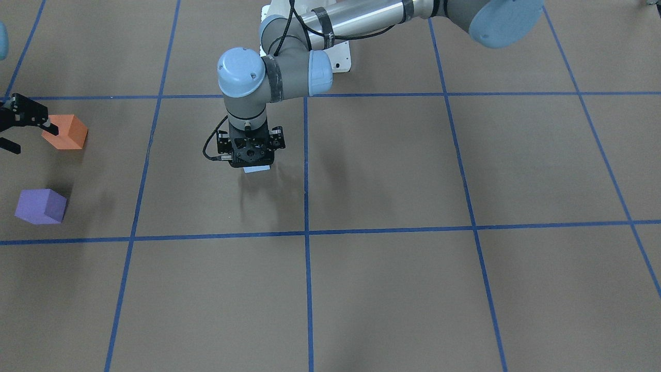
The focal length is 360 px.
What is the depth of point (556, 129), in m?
0.99
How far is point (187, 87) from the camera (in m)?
0.99
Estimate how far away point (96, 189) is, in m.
0.85
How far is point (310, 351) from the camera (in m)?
0.73
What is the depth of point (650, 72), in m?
1.10
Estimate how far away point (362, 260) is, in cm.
81.2
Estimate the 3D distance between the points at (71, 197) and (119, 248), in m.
0.18
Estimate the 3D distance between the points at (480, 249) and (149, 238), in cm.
76.6
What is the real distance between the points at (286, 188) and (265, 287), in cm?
24.1
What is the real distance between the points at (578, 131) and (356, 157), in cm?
62.9
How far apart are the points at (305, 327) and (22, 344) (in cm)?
56.3
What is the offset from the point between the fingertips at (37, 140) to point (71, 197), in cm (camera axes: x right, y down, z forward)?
-1.4, 11.9, 11.4
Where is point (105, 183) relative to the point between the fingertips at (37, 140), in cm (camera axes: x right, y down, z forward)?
5.3, 8.4, 13.5
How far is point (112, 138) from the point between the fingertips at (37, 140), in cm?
19.4
